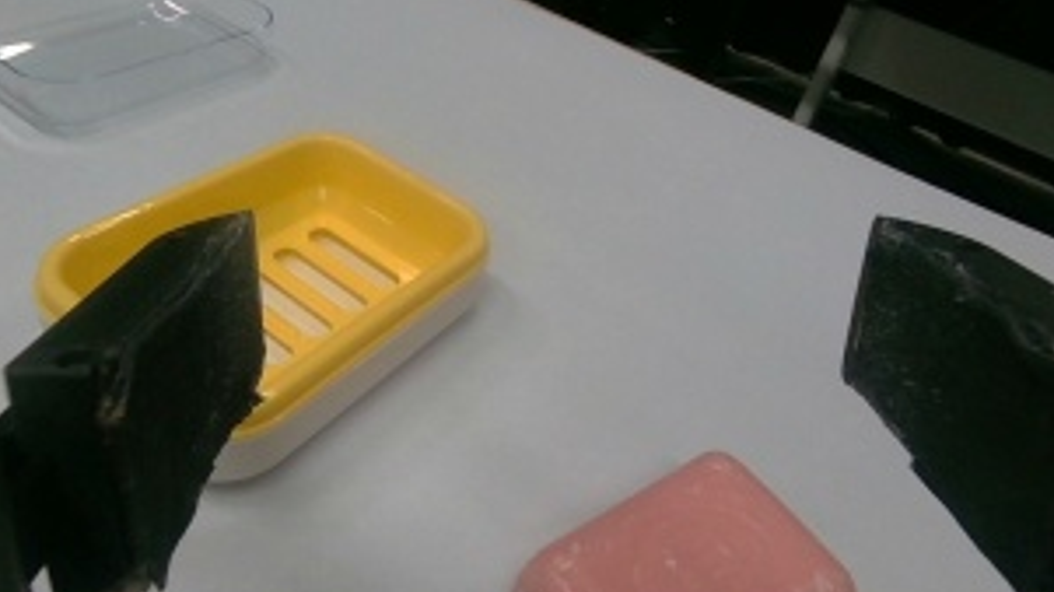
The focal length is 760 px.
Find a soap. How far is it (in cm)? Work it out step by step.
Position in the image: (684, 572)
Edges: (544, 548), (824, 548)
Size in pixels = 824 - 544 = 280 px
Real size ≈ 7.5 cm
Depth = focal length * real size / size in pixels = 760 * 7.5 / 280 = 20.4 cm
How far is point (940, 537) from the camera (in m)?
0.245
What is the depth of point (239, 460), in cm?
20.3
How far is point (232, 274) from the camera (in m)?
0.083
